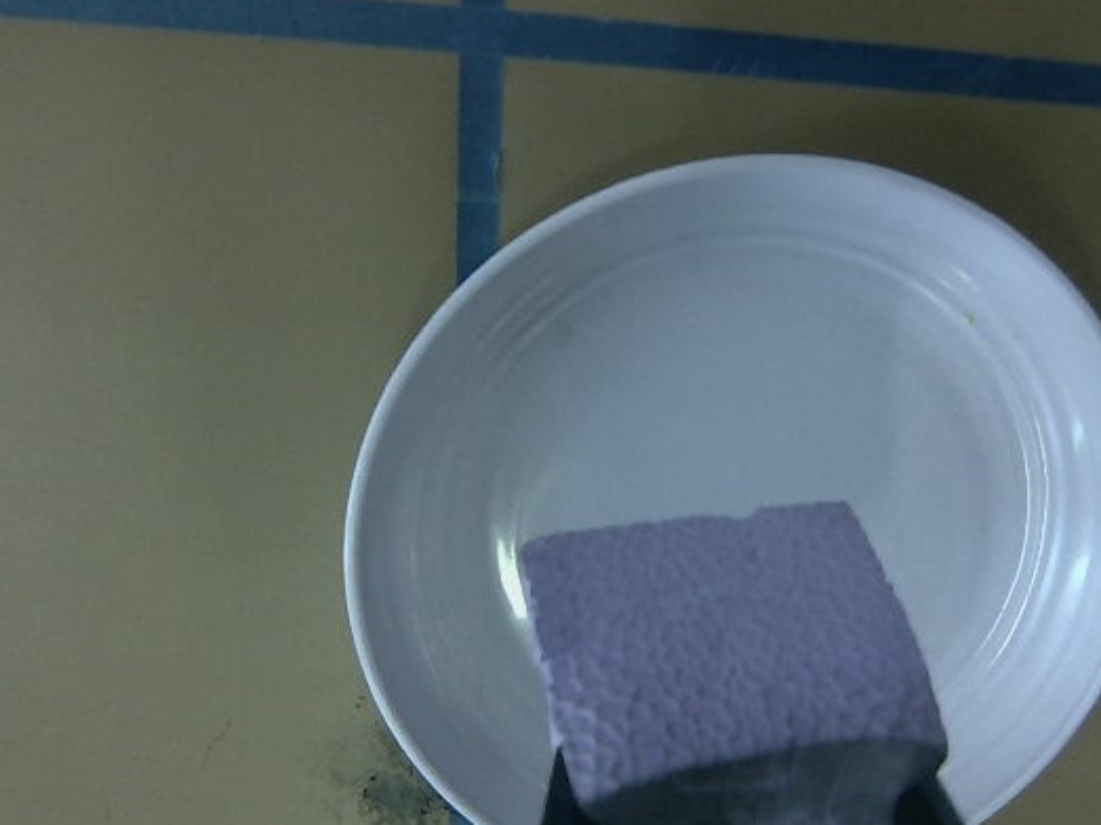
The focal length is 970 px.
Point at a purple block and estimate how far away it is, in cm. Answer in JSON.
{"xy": [708, 640], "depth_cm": 14.4}
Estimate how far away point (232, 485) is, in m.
0.248
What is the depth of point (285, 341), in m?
0.238
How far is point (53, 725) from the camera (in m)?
0.263
